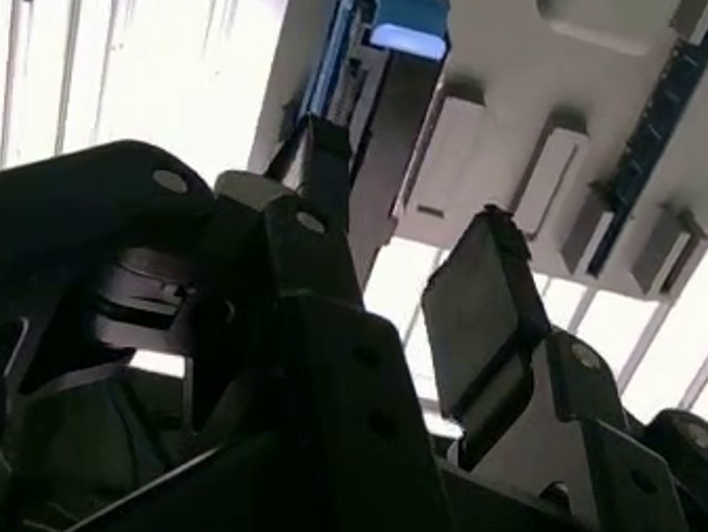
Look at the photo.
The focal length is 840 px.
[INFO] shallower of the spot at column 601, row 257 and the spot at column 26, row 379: the spot at column 26, row 379
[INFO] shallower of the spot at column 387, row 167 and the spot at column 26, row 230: the spot at column 26, row 230
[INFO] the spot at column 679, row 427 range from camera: 11.7 centimetres
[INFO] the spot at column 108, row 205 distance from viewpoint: 9.8 centimetres
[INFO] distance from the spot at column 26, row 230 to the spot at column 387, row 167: 12.8 centimetres
